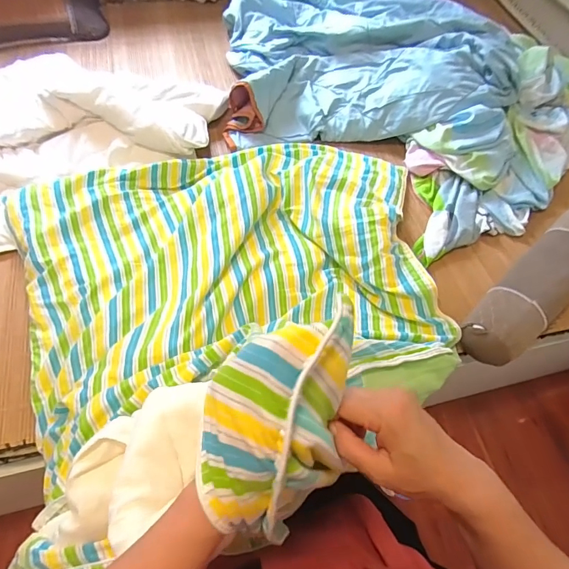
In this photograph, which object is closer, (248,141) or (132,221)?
(132,221)

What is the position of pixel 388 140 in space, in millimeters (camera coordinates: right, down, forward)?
(284, -390, 1136)

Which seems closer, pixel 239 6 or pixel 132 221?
pixel 132 221

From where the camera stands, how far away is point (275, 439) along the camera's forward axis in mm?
254

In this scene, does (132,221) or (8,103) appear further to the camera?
(8,103)

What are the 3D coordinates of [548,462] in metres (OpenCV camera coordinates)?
(0.783, 0.530, 1.171)

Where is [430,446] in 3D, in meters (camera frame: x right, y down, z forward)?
(0.108, 0.121, 0.291)

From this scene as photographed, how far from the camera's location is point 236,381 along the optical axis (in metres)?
0.27

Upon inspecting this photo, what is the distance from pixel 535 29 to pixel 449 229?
1107 millimetres

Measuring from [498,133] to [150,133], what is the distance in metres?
0.84

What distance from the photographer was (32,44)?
52.17 inches

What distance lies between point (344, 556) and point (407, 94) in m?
1.08

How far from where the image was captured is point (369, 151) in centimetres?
114.3

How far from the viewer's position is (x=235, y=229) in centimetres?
81.2

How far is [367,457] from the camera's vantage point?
11.80 inches

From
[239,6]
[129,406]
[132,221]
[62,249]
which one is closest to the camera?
[129,406]

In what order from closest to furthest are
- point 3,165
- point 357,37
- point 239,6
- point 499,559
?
point 499,559 < point 3,165 < point 357,37 < point 239,6

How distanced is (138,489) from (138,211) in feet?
2.08

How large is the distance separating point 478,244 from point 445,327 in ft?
1.08

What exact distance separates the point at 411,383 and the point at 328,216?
39.7 centimetres

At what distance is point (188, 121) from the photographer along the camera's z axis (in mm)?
1017

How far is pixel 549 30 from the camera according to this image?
63.54 inches

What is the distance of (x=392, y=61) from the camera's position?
1.14 m
